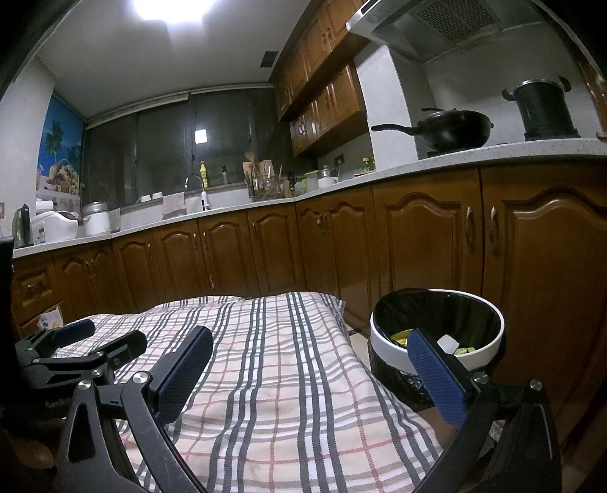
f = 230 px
- Which one is more in the foreground, pixel column 176, row 248 or pixel column 332, row 173? Reply in plain English.
- Pixel column 176, row 248 is closest.
- In this picture, how far from the camera is pixel column 236, row 96? Use m. Reply in plain English.
- 2.01 metres.
- What's the depth of pixel column 329, row 72 in this frame? Use m. Reply in plain English.
- That's 1.24 metres.
